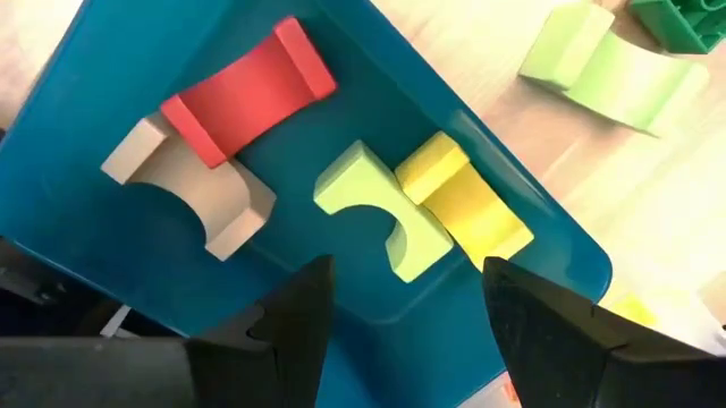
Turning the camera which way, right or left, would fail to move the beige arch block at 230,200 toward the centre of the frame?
right

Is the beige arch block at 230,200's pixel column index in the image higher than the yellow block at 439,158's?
no

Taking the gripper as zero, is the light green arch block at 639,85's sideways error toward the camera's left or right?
right

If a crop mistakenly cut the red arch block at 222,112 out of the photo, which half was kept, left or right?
right

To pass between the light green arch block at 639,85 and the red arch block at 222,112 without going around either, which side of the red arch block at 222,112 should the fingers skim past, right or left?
right

